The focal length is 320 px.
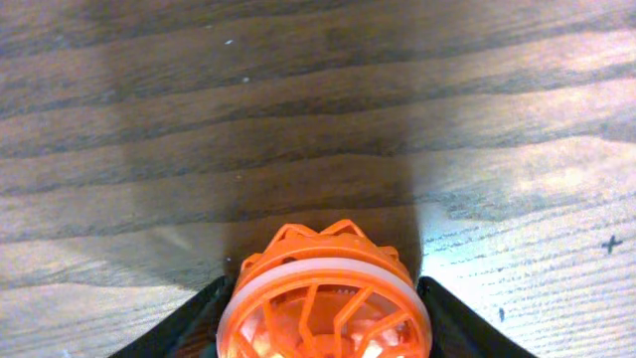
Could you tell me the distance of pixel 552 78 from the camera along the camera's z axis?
0.078 m

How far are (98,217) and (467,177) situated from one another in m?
0.101

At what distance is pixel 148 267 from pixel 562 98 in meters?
0.121

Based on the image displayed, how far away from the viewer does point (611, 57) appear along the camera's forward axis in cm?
7.6

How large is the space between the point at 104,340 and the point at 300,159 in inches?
3.55

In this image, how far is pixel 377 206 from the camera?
0.293ft

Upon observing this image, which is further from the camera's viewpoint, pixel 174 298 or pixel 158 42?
pixel 174 298

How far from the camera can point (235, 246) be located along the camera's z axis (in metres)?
0.093

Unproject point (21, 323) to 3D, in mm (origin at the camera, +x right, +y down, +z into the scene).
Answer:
(-95, 45, 101)

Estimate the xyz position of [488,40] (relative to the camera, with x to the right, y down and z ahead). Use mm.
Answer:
(39, -32, 74)

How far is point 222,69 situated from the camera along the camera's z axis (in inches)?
2.95

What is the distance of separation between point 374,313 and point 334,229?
2.5cm

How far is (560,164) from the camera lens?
0.086 metres

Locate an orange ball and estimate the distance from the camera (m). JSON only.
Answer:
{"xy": [323, 304], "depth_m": 0.070}

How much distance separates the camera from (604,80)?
0.257 feet

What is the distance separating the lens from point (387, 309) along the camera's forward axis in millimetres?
71
